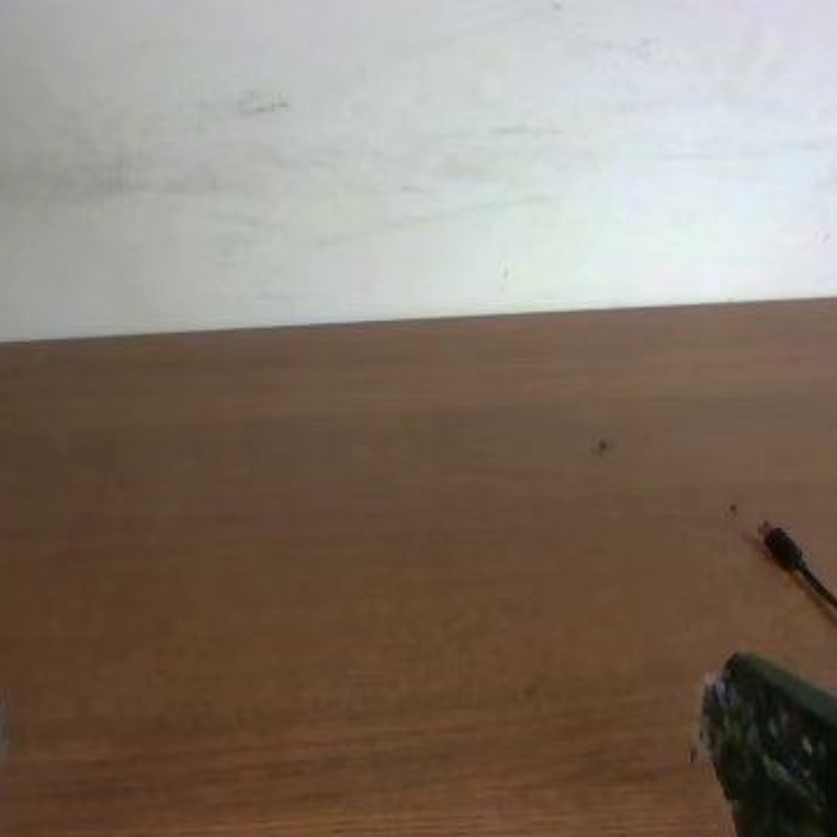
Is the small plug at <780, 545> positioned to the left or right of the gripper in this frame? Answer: Easy: right.
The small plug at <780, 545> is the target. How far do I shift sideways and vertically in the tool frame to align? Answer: You'd move 7.8 in right and 5.5 in down.
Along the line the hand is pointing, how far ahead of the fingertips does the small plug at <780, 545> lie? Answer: Still 8.9 in.
